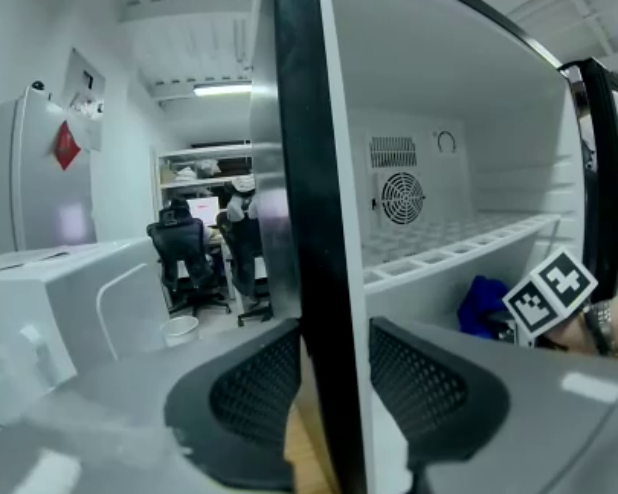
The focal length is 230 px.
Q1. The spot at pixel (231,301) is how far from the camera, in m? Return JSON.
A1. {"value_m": 2.677}

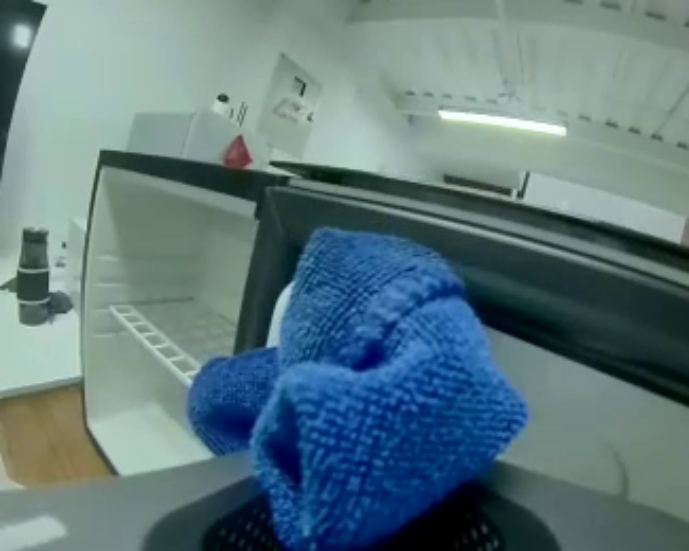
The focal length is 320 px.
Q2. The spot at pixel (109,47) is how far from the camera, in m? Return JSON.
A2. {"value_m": 1.183}

